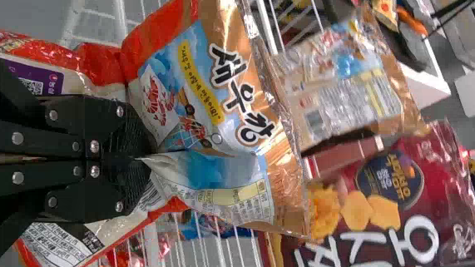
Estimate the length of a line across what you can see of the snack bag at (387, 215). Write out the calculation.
Real span ≈ 24.0 cm
Edge pixels: (262, 257), (471, 188)
Span in the image = √((471 - 262)² + (257 - 188)²) = 220 px
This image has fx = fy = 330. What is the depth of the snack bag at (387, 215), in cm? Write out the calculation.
Depth = focal length · real span / span in the image = 330 · 24.0 / 220 = 36.0 cm
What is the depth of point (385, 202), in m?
0.345
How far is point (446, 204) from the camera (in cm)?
33.7
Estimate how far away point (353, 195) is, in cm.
35.5
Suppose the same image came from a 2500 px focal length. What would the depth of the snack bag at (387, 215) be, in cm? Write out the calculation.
Depth = focal length · real span / span in the image = 2500 · 24.0 / 220 = 272.7 cm
